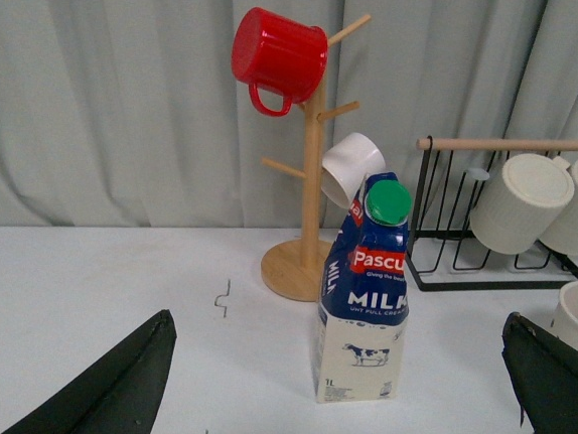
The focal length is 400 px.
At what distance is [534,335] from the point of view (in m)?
0.087

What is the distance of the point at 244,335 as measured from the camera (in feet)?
1.438

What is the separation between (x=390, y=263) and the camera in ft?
0.888

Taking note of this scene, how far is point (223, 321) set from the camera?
0.457 metres

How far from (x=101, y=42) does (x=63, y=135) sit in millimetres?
134

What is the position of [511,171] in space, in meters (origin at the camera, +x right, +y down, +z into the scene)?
(0.241, -0.049, 0.433)

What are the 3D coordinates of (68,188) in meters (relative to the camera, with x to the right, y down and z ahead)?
(-0.315, -0.040, 0.578)

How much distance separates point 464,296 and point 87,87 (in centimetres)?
53.9

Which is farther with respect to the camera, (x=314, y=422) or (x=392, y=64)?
(x=392, y=64)

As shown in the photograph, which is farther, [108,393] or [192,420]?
[192,420]

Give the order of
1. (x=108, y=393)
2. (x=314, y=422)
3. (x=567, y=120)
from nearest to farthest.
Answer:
(x=108, y=393) → (x=314, y=422) → (x=567, y=120)

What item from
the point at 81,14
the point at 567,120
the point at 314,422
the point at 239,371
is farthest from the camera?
the point at 567,120

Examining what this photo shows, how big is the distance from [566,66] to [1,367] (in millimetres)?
719

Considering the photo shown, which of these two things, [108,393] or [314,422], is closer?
[108,393]

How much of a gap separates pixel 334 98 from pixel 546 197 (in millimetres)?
263

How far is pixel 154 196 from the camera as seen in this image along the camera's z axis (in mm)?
587

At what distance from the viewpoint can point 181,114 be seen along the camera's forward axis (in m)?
0.515

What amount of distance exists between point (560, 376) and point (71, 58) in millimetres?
552

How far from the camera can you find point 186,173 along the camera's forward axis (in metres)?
0.564

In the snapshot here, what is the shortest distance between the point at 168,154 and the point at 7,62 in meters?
0.209

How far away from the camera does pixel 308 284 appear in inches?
19.51

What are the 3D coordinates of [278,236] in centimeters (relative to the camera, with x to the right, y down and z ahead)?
(-1.6, 3.0, 61.8)

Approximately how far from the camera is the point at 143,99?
0.501 meters
